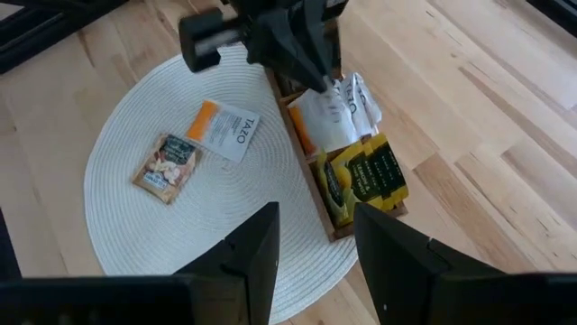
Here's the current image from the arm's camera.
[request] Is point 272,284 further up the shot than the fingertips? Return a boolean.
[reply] False.
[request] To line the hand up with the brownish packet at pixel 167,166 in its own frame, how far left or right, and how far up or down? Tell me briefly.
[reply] Move 167 mm to the left and 74 mm down.
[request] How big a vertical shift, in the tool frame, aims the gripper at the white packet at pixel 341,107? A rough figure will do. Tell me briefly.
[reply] Just 8 mm up.
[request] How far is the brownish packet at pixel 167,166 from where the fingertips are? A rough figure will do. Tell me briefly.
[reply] 303 mm from the fingertips.
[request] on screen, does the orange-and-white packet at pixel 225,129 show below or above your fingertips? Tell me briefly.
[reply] The orange-and-white packet at pixel 225,129 appears above the fingertips in the photo.
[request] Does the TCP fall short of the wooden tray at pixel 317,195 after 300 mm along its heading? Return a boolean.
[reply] false
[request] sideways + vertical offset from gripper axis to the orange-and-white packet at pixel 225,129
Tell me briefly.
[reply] You'd move 96 mm to the left and 33 mm down.
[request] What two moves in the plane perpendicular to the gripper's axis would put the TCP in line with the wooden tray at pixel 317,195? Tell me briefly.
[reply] Go 16 mm to the right and 83 mm down.
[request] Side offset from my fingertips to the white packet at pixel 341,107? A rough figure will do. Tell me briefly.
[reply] About 36 mm to the right.
